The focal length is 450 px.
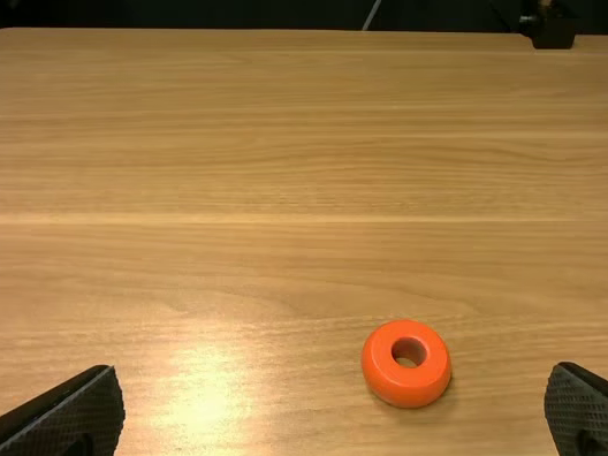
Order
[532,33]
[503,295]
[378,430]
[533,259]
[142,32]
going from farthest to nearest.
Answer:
[142,32] > [532,33] > [533,259] > [503,295] > [378,430]

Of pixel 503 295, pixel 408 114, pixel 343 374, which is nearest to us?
pixel 343 374

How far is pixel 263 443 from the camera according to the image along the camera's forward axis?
0.201 m

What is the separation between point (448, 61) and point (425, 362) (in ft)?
1.303

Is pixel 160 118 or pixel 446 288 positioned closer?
pixel 446 288

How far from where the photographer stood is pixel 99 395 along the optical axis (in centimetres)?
7.6

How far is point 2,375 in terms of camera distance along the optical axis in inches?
9.07

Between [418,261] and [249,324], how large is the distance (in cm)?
11.1

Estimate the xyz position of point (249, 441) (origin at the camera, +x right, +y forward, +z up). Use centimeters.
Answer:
(-2.5, 20.2, -9.6)

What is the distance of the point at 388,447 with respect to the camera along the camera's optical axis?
197mm

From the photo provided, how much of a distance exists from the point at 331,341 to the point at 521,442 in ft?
0.333

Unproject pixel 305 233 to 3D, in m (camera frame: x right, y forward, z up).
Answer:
(0.001, 0.300, -0.004)

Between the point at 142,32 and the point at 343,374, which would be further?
the point at 142,32

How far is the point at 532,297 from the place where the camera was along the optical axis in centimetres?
25.6

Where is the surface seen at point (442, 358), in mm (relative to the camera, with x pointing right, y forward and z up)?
(65, 207, -62)

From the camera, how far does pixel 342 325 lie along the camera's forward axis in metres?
0.246

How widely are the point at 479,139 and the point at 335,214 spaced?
6.28 inches

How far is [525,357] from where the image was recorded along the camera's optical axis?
8.96 inches

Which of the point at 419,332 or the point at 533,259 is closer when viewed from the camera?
the point at 419,332

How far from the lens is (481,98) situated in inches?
17.07

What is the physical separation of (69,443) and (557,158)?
391mm

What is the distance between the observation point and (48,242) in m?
0.300

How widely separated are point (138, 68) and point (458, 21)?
398 mm
